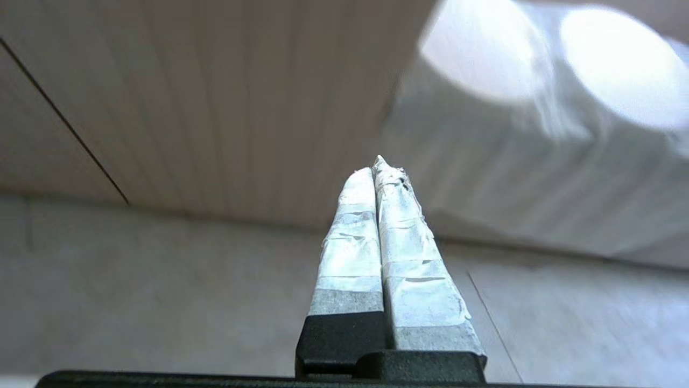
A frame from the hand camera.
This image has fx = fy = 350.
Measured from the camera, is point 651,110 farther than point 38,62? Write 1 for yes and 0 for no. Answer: 1
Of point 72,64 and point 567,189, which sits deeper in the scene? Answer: Point 567,189 is further away.
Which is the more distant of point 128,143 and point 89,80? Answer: Point 128,143 sits farther back.
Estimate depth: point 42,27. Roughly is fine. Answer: Close to 341 millimeters.
